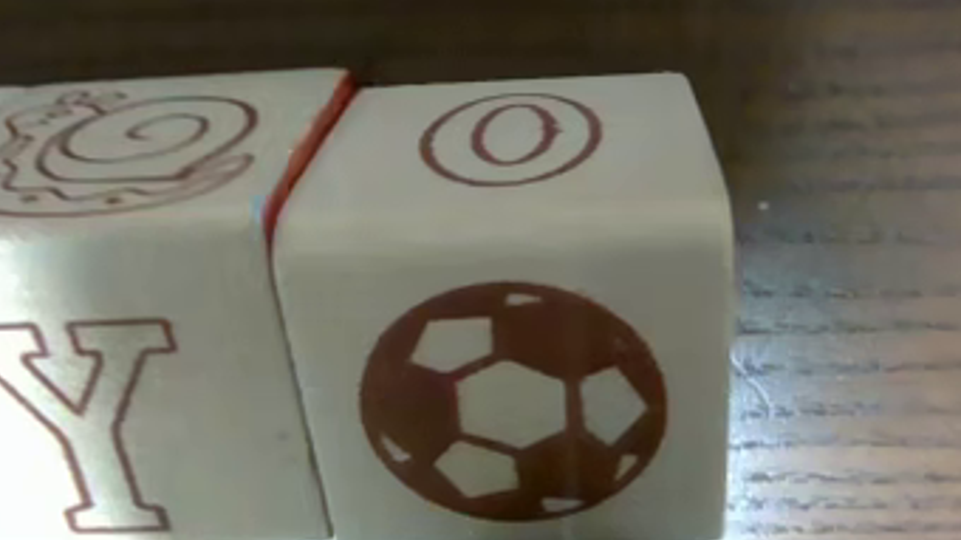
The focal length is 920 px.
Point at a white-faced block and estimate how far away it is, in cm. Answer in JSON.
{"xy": [507, 244], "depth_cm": 5.9}
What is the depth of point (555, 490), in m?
0.068
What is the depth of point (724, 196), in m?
0.061
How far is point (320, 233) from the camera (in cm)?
6.0
